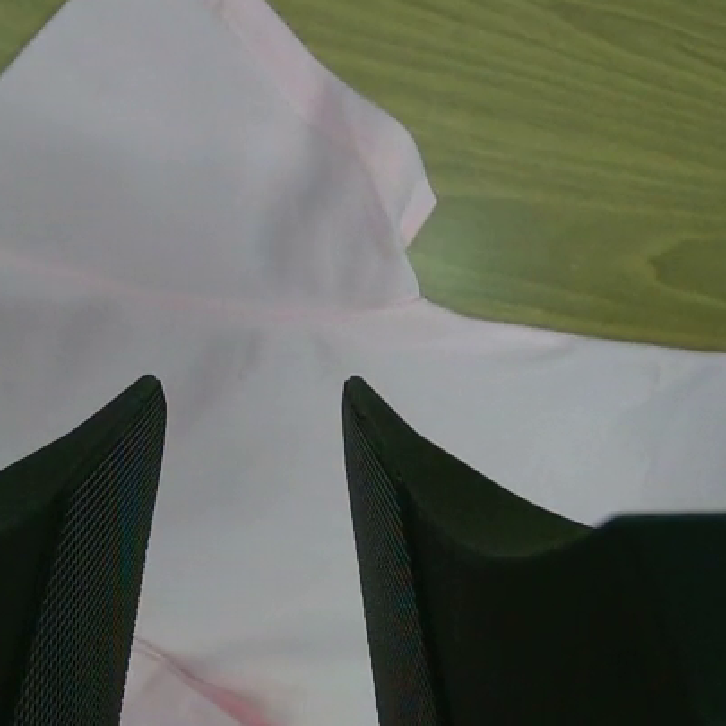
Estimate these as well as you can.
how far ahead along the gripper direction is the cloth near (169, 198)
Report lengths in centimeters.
10.0 centimeters
